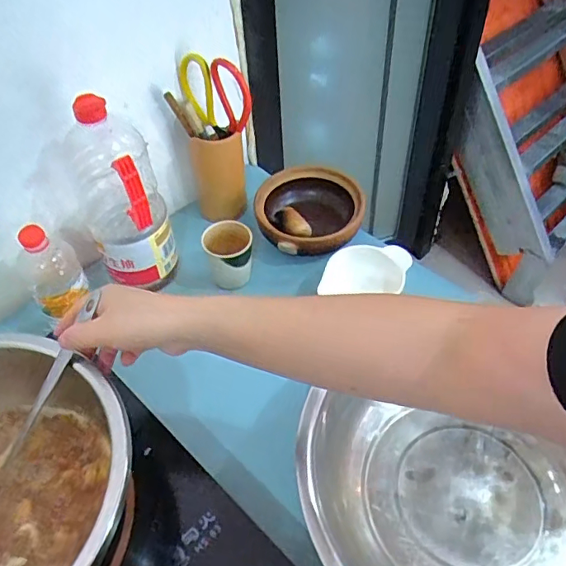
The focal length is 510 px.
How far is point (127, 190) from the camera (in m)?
0.611
